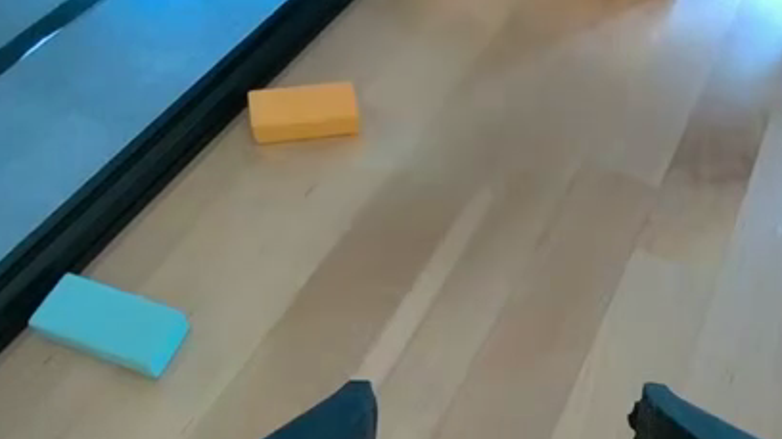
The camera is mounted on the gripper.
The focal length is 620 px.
The gripper's remaining advance to be level with the teal block at x=112, y=323 is 0.164m.
The depth of the orange block at x=301, y=112 is 0.358m.
Lining up the fingers on the orange block at x=301, y=112 means moving them 0.096m left and 0.039m up.
The side offset from the fingertips to the teal block at x=112, y=323 works out to 0.163m left.
